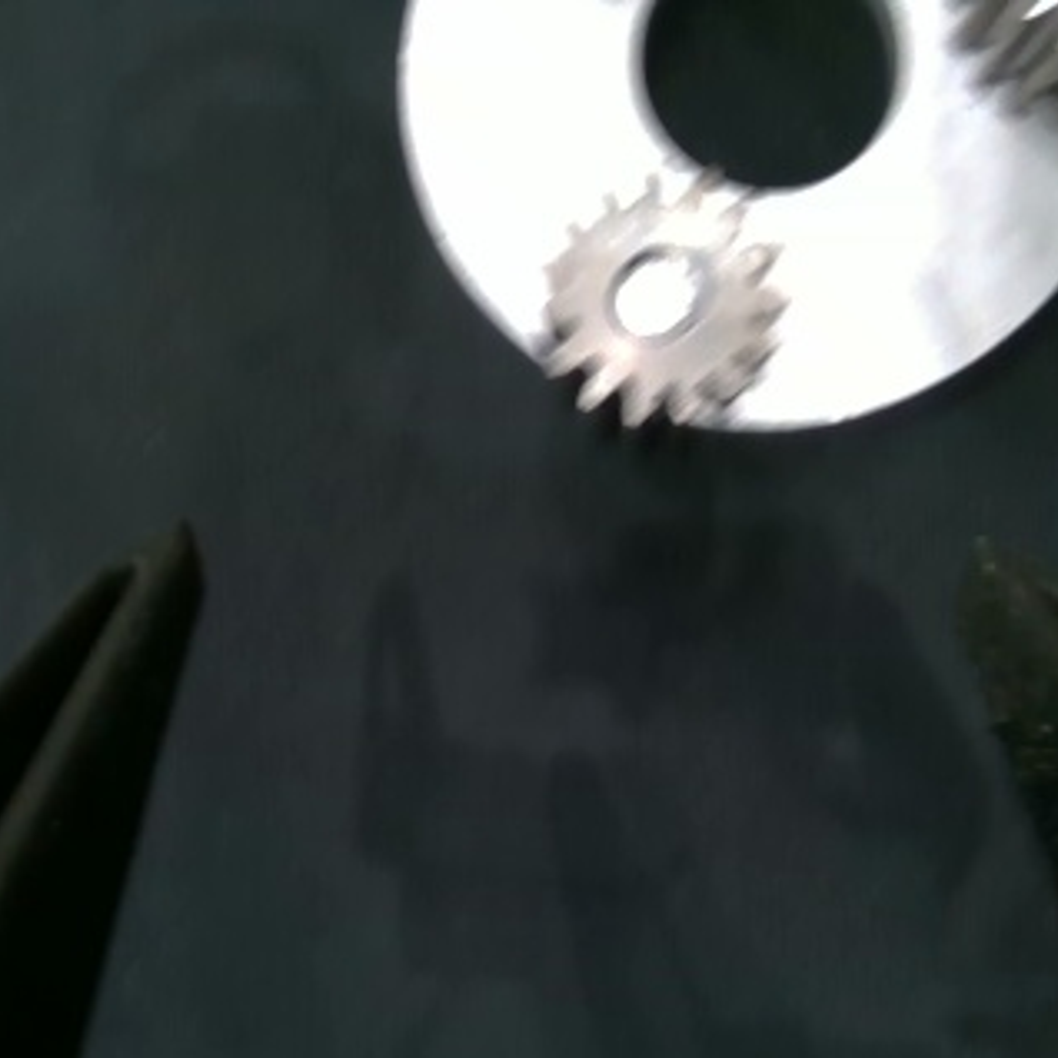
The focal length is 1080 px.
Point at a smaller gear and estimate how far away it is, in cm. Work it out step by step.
Location: (663, 301)
Endpoints: (655, 177), (670, 416)
Apparent size = sqrt((670 - 655)^2 + (416 - 177)^2) = 239 px
Physical size: about 4.1 cm
Depth = focal length * physical size / apparent size = 1080 * 4.1 / 239 = 18.5 cm
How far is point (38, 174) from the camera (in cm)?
22.9
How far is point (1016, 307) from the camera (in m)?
0.201
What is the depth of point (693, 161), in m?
0.212
